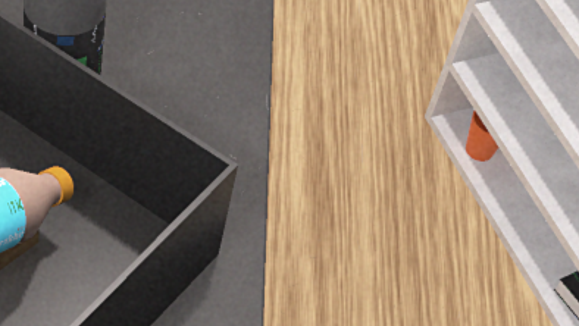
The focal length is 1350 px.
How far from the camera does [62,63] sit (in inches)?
42.53

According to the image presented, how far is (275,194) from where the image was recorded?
218.3cm

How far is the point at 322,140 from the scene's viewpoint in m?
2.272

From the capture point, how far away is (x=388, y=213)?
2.196 meters

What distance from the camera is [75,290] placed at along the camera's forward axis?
42.36 inches
